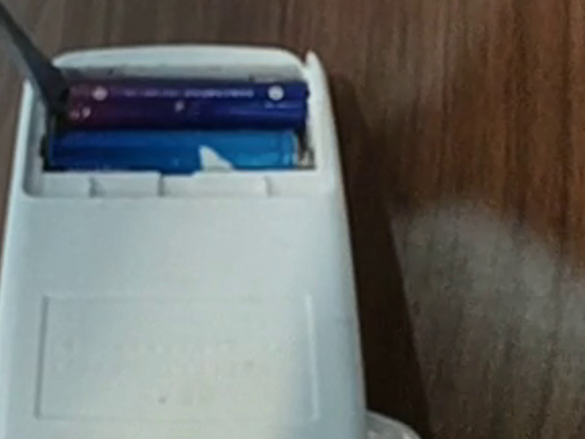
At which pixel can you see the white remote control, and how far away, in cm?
(172,362), 9.2 cm

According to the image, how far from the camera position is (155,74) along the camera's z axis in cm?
11.6

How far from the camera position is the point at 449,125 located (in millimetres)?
113

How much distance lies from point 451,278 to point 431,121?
27 millimetres

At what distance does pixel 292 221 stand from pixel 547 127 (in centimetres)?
4.3

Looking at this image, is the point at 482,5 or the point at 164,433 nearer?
the point at 164,433

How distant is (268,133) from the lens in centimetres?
11.5

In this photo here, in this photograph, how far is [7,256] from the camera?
0.10 m

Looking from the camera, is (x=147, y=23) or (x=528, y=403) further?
(x=147, y=23)

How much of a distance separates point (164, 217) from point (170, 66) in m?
0.03

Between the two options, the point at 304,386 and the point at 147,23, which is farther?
the point at 147,23

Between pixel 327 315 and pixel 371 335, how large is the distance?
2.1cm

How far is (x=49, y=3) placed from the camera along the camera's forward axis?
0.20 m

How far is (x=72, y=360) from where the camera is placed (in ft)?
0.29

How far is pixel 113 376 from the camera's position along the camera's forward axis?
0.09 meters

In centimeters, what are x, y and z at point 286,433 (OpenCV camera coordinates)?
(0.0, 2.8, 8.9)

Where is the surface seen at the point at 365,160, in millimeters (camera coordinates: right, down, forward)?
(13, -10, 122)

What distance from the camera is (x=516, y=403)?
9.9 centimetres
